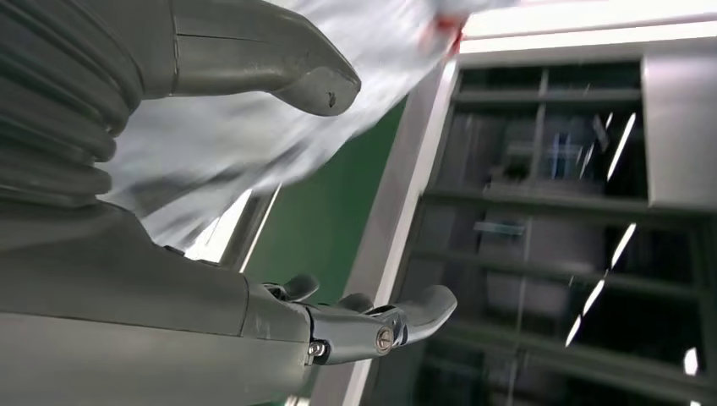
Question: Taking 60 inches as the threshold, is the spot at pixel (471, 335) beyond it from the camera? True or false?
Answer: true

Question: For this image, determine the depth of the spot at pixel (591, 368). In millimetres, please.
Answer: 2135

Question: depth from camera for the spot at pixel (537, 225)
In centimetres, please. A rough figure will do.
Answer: 263

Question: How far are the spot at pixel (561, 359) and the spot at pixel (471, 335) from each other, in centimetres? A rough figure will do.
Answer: 54

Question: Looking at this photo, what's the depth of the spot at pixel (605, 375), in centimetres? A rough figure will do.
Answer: 210

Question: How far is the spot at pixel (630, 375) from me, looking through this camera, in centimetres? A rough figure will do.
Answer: 206

